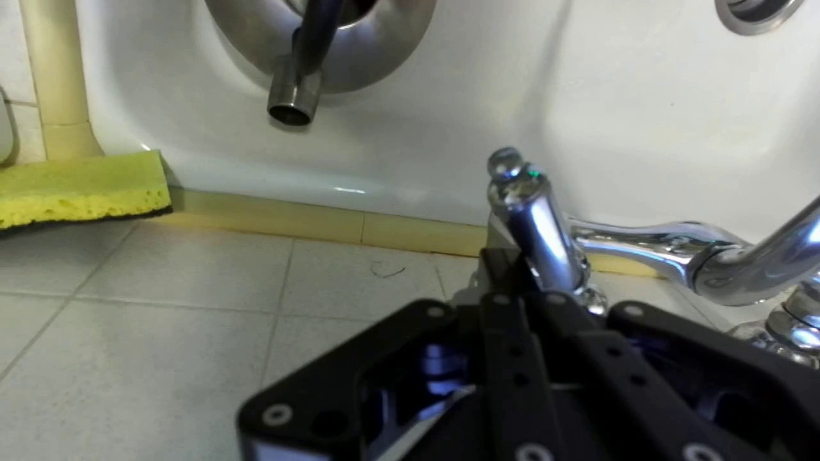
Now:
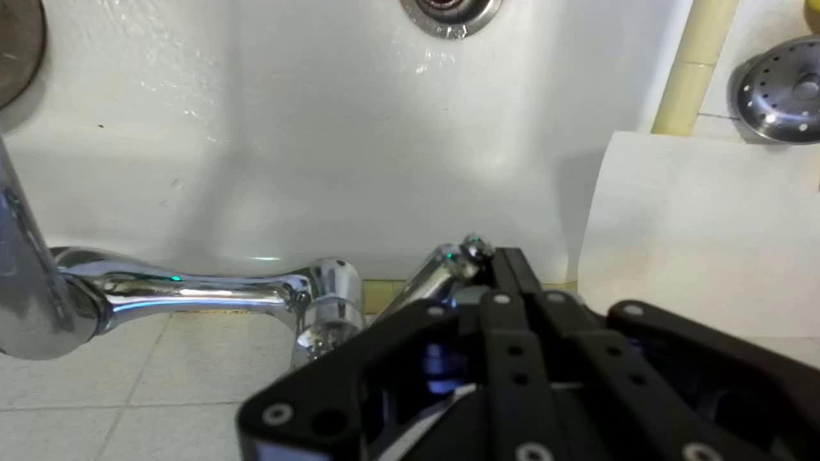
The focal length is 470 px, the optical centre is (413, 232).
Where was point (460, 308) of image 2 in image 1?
on the gripper
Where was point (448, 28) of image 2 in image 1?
[748, 25]
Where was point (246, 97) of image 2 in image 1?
[560, 78]
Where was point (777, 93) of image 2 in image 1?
out of view
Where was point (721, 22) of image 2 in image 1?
out of view
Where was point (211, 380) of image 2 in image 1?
hidden
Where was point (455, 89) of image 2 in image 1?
[738, 81]
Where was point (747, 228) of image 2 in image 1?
out of view
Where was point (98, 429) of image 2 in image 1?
hidden
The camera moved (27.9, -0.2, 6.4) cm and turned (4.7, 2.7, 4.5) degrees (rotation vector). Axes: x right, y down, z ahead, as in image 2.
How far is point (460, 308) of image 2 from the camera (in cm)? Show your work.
Match in image 1: it moves with the camera, so can't triangulate
Depth ≈ 13.2 cm
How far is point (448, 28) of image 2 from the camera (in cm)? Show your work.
Match in image 1: (748, 25)
Lens distortion: small
Without the rotation = (748, 25) rotated by (-4.7, -2.7, -4.5) degrees = (691, 52)
Shift in x = 691 - 448 = 243 px
Pixels from centre = 691 - 413 = 278 px
Depth = (focal length · move right - pixels from centre · move ahead) / shift = (470 · 27.9 - 278 · 6.4) / 243 = (13113 - 1779.2) / 243 = 11333.8 / 243 = 46.6 cm
